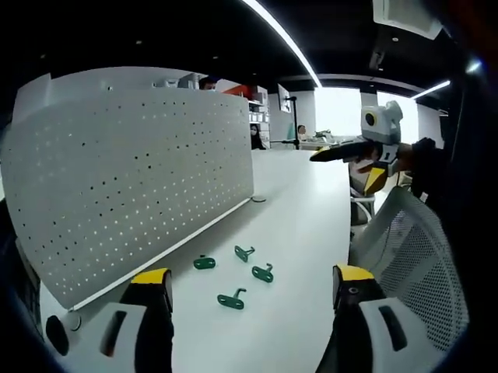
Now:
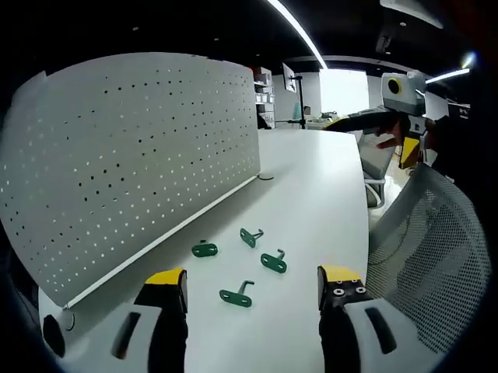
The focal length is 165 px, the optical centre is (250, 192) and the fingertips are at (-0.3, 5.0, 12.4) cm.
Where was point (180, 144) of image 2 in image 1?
[180, 168]
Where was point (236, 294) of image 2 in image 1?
[231, 298]
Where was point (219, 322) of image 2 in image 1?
[216, 321]
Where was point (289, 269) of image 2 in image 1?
[276, 279]
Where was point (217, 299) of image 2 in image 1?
[215, 303]
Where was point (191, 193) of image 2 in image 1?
[192, 213]
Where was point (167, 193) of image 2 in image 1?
[171, 214]
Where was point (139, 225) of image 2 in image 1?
[146, 240]
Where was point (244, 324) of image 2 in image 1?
[238, 324]
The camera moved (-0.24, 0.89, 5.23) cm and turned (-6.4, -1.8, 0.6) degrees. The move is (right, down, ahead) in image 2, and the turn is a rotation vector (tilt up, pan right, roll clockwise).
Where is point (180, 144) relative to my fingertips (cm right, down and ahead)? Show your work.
Match in image 1: (180, 168)
Lens distortion: small
Corrected for the turn = (180, 168) rotated by (6.4, 1.8, -0.6) degrees = (184, 150)
Disparity in y = 150 - 144 = 6 px, too small to triangulate
Depth ≈ 30.0 cm
Right of the camera ≈ -14.2 cm
Down from the camera ≈ -9.8 cm
Offset = (right, down, depth) - fingertips = (-14.2, -9.8, 30.0) - (-0.3, 5.0, 12.4) = (-13.9, -14.8, 17.6) cm
Would the fingertips close on that exact spot? no
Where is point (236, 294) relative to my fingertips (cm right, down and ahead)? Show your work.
Match in image 1: (231, 298)
Lens distortion: too large to triangulate
Depth ≈ 17.6 cm
Right of the camera ≈ -1.8 cm
Down from the camera ≈ 12.5 cm
Offset = (right, down, depth) - fingertips = (-1.8, 12.5, 17.6) - (-0.3, 5.0, 12.4) = (-1.5, 7.5, 5.2) cm
Would the fingertips close on that exact spot? no
